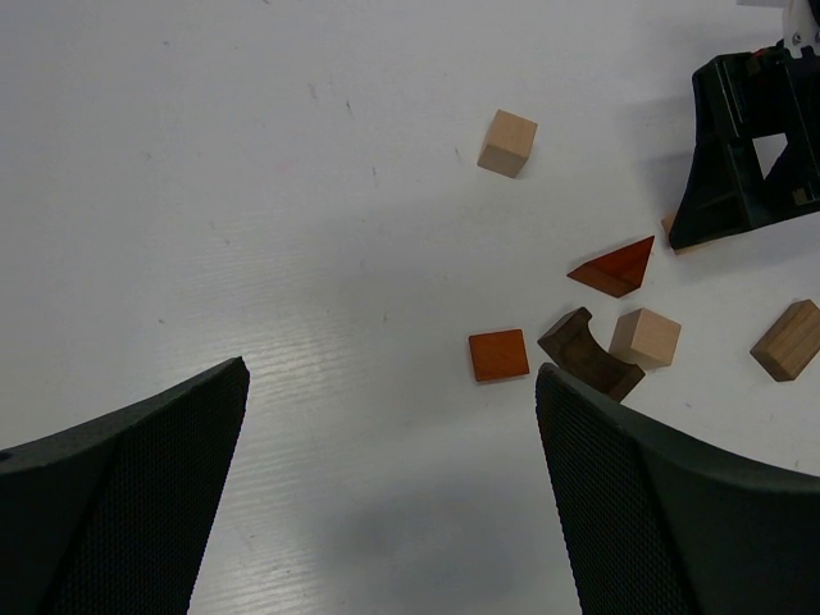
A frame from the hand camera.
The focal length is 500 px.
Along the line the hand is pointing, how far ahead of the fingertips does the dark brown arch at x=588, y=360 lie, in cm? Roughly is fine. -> 11
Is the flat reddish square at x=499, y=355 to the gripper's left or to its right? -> right
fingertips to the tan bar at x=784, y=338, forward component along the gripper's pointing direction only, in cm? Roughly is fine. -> 13
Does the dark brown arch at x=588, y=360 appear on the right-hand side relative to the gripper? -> Yep.
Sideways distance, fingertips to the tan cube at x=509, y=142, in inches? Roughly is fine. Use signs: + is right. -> 3
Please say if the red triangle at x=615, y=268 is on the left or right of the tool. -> right
